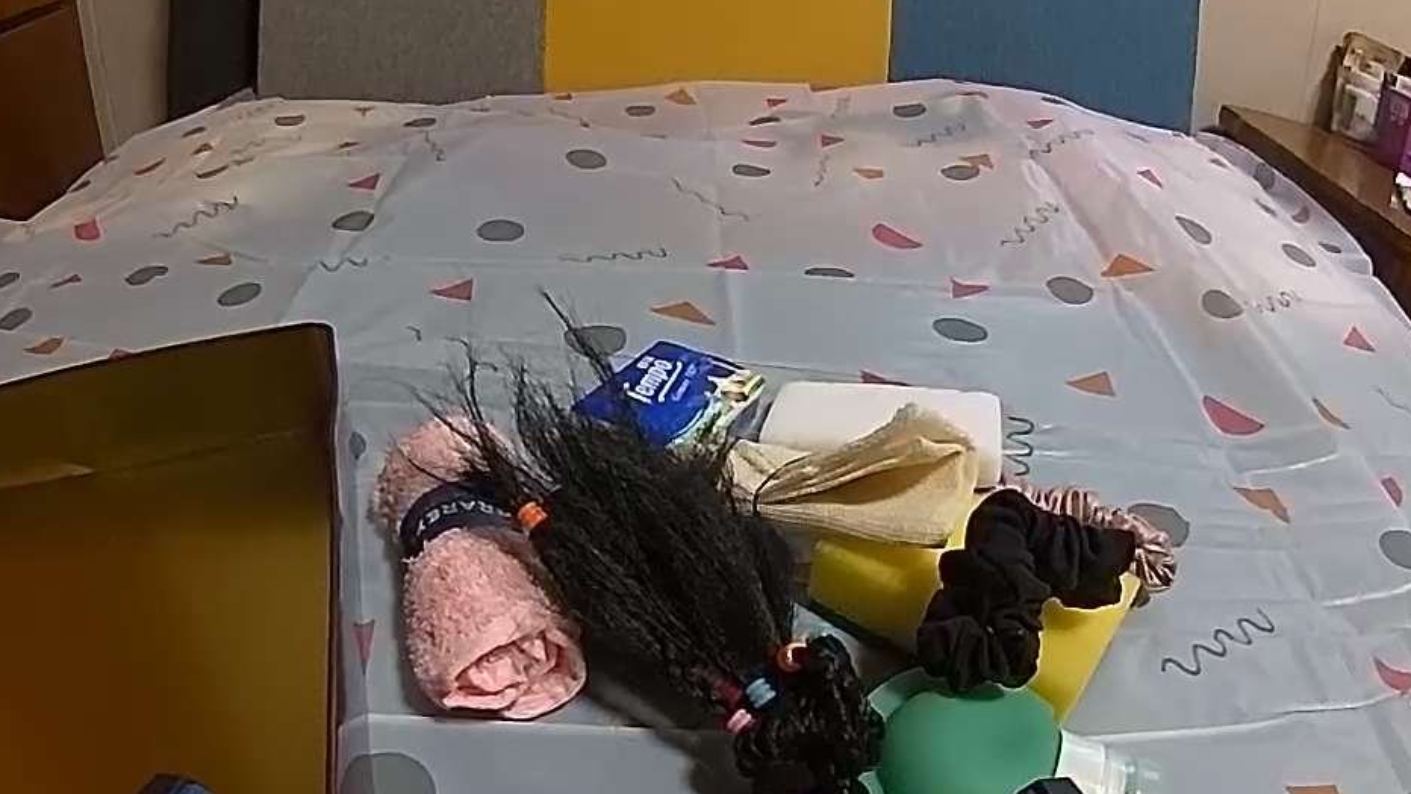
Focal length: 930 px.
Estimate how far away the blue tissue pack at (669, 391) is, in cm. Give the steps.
Physical size ≈ 5.4 cm
Endpoints: (617, 369), (736, 420)
Size in pixels = √((736 - 617)² + (420 - 369)²) = 129 px
Distance from the camera = focal length · physical size / size in pixels = 930 · 5.4 / 129 = 38.9 cm
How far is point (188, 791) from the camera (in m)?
0.100
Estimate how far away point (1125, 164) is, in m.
0.595
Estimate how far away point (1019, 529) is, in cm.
24.9
